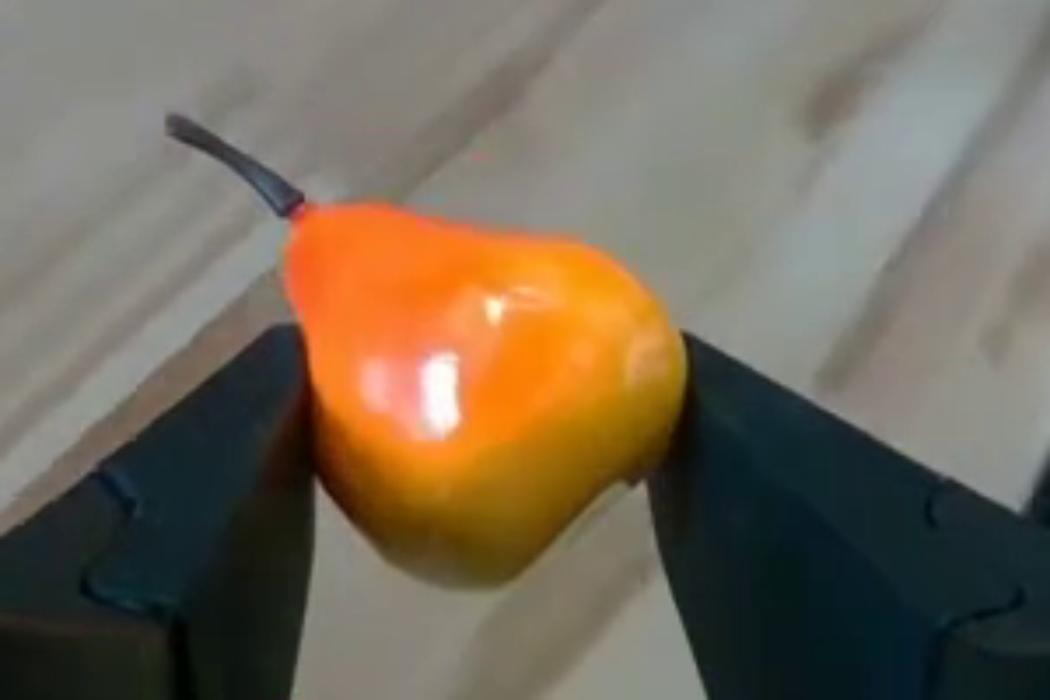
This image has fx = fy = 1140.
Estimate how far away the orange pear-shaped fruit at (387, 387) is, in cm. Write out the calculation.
Physical span ~ 2.5 cm
Endpoints: (347, 518), (441, 217)
Span in pixels = sqrt((441 - 347)**2 + (518 - 217)**2) = 315 px
Depth = focal length * physical span / span in pixels = 1140 * 2.5 / 315 = 9.0 cm
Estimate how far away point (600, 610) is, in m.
0.280
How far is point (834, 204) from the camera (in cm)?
35.4
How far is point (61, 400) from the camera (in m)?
0.223
